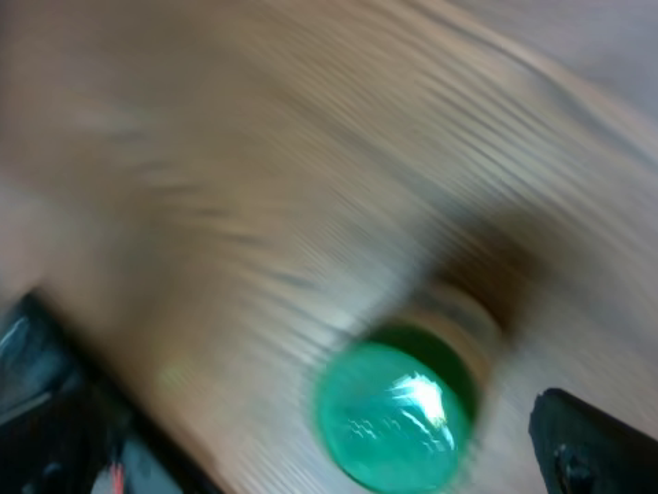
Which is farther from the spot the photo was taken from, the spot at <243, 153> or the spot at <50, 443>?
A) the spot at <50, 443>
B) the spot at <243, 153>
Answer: B
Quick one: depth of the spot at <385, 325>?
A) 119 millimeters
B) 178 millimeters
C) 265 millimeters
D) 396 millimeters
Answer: B
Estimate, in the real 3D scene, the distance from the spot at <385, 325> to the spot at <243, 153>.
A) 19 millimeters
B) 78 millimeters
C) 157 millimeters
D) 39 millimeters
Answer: C
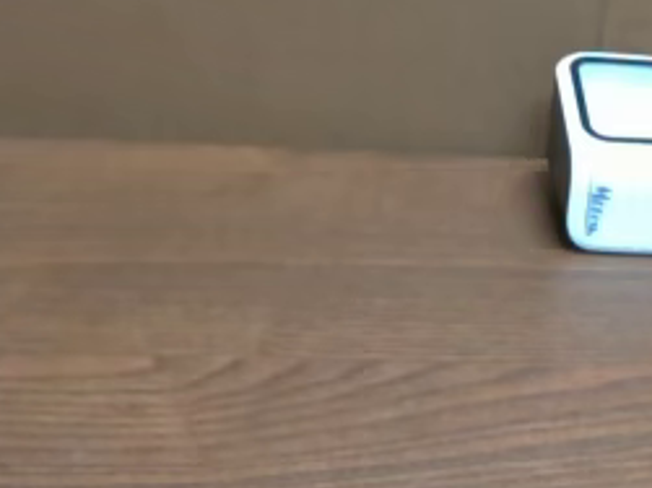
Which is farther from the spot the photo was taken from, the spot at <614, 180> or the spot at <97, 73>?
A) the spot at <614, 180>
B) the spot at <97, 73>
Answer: B
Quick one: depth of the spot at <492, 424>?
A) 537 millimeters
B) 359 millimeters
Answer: B
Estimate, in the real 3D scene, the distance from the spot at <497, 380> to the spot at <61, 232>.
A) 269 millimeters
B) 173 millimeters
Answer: A
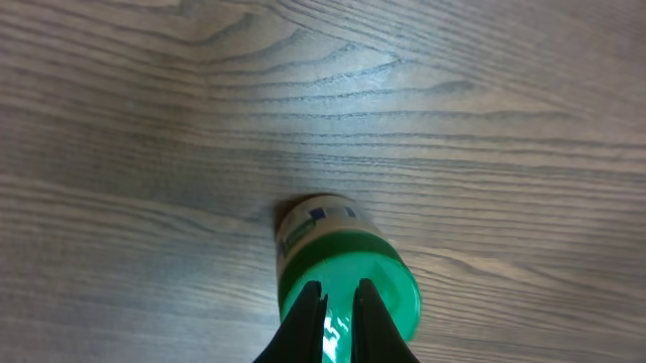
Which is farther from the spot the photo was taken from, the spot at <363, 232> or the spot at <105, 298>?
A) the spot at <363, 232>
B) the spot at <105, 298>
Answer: B
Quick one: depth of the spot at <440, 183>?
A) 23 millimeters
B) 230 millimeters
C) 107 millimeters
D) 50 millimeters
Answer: B
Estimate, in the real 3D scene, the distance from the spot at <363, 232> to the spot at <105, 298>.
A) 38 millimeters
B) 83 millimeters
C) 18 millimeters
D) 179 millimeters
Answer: D
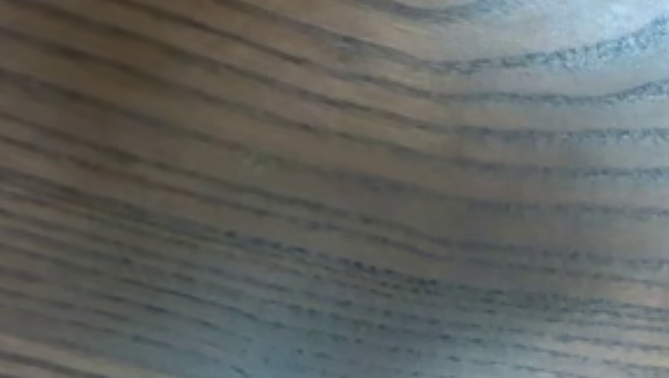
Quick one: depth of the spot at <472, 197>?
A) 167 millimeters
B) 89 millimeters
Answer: A
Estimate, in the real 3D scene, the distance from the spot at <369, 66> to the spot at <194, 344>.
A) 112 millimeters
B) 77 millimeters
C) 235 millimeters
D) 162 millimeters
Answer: B
